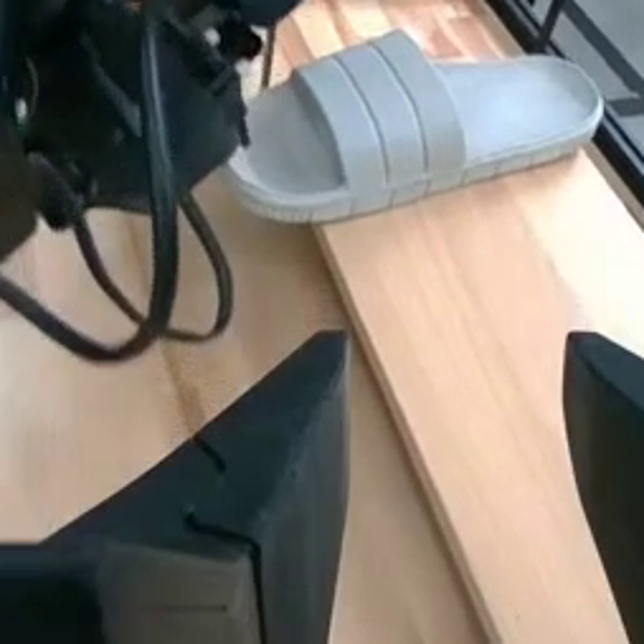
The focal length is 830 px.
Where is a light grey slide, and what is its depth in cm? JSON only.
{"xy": [404, 115], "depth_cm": 44.8}
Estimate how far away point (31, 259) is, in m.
0.46
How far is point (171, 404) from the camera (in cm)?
42.3
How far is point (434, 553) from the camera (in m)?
0.40
